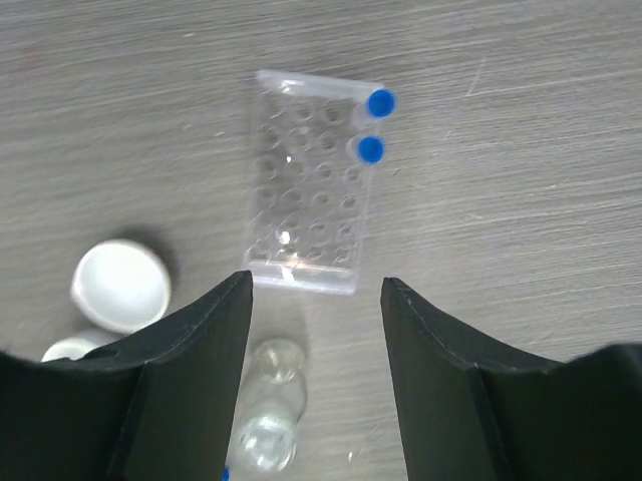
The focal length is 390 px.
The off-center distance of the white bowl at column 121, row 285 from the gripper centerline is 14 centimetres to the left.
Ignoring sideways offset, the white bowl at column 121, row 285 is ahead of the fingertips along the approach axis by 7 centimetres.
